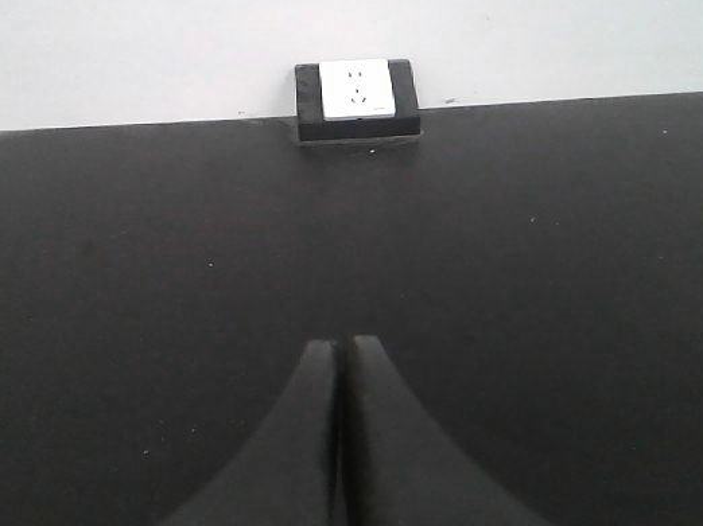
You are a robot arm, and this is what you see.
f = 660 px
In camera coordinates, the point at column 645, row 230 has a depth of 59.8 cm.
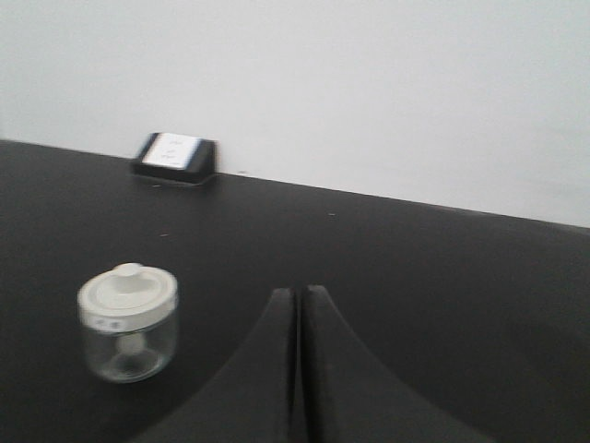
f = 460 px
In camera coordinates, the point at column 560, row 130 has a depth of 77.4 cm.
